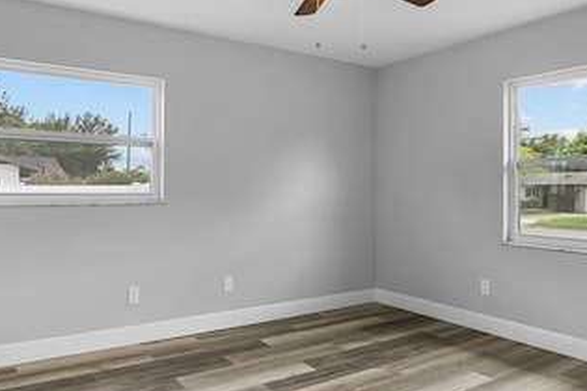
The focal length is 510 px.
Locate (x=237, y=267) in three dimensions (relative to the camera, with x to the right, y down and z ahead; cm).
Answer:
(-48, 61, 434)

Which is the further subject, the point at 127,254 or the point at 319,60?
the point at 319,60

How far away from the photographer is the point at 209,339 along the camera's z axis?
156 inches

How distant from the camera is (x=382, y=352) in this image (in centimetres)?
369

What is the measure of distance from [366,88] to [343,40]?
0.98m

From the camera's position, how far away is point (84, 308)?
11.9 ft

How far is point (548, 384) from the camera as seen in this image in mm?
3124

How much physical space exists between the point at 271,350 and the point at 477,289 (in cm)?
182

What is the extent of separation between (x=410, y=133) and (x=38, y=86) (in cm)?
318

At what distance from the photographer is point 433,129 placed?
4623 mm

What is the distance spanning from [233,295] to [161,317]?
651 mm

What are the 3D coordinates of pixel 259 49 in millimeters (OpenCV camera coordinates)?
(-298, -1288, 4450)

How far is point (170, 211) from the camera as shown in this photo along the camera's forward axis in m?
3.98

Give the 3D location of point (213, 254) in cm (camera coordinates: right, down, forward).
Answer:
(-66, 48, 420)

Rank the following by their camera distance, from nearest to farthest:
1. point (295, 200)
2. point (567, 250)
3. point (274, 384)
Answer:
point (274, 384) → point (567, 250) → point (295, 200)

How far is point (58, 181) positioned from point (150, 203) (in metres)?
0.66

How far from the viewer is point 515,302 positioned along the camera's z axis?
3.99 metres

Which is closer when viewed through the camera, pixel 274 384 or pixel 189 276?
pixel 274 384

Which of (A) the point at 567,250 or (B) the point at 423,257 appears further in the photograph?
(B) the point at 423,257

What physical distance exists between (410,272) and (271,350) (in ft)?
5.81

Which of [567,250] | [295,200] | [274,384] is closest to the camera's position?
[274,384]

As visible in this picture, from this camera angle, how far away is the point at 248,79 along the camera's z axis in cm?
439

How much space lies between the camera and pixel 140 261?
12.6ft
